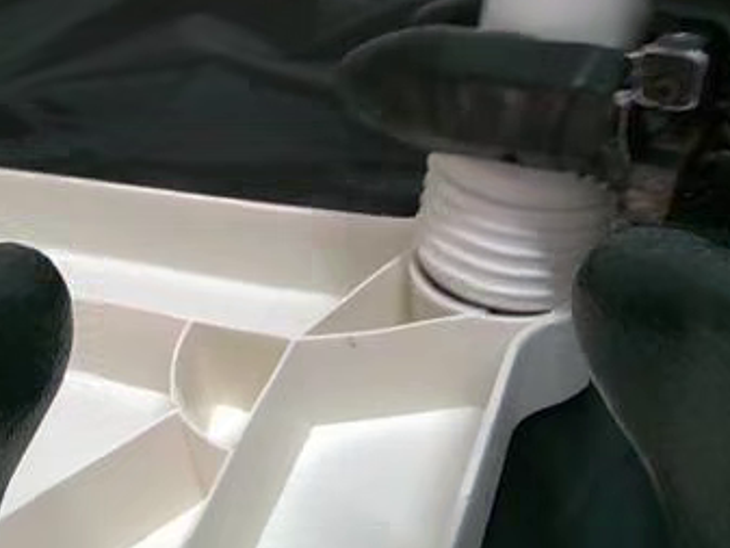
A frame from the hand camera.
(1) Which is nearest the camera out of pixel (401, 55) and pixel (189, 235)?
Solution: Pixel (401, 55)
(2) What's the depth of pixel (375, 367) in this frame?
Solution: 21.8 centimeters
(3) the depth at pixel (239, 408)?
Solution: 23.4 centimeters
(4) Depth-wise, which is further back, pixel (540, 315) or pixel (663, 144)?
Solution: Pixel (540, 315)
